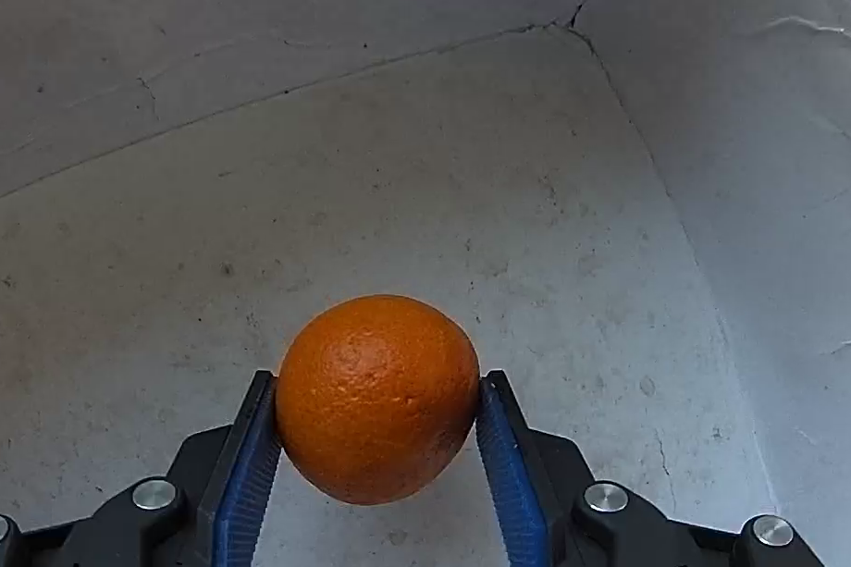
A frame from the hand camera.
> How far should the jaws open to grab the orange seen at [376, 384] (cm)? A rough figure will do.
4 centimetres.
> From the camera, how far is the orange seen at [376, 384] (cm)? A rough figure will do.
10 centimetres.
